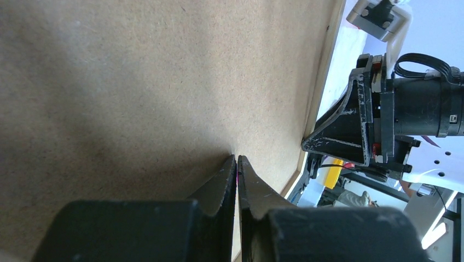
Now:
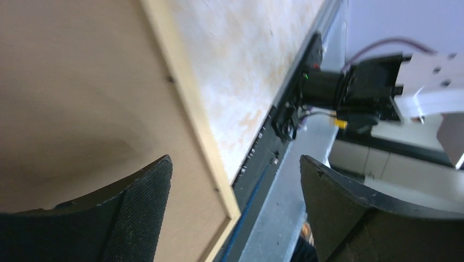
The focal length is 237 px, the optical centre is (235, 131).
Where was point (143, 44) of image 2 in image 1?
[304, 70]
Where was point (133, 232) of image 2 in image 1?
on the gripper
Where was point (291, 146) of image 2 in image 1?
[307, 185]
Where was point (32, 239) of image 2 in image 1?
on the gripper
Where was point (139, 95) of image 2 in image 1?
[292, 98]
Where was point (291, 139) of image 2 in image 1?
[313, 178]
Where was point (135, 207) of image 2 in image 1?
on the gripper
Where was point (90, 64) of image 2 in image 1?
[292, 71]
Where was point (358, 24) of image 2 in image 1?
hidden
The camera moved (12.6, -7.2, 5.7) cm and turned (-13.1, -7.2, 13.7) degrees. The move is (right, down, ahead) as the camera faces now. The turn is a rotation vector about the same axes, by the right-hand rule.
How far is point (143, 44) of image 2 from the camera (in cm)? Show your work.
In image 1: (304, 70)
Lens distortion: small
Without the rotation = (304, 70) rotated by (13.1, 7.2, -13.7) degrees = (320, -18)
Parallax in x = 320 − 143 = 177 px
Pixels from centre = 320 − 235 = 85 px
Depth = (focal length × move right − pixels from centre × move ahead) ÷ parallax = (237 × 12.6 − 85 × 5.7) ÷ 177 = (2986.2 − 484.5) ÷ 177 = 2501.7 ÷ 177 = 14.1 cm
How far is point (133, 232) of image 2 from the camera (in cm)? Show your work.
In image 1: it moves with the camera, so can't triangulate
Depth ≈ 9.2 cm
